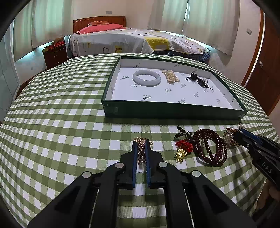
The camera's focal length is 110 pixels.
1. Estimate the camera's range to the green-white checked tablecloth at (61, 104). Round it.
7 inches, roughly.
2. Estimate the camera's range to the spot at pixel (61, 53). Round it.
49 inches, roughly.
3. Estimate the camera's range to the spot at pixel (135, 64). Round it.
12 inches, roughly.
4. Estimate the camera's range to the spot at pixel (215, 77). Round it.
11 inches, roughly.
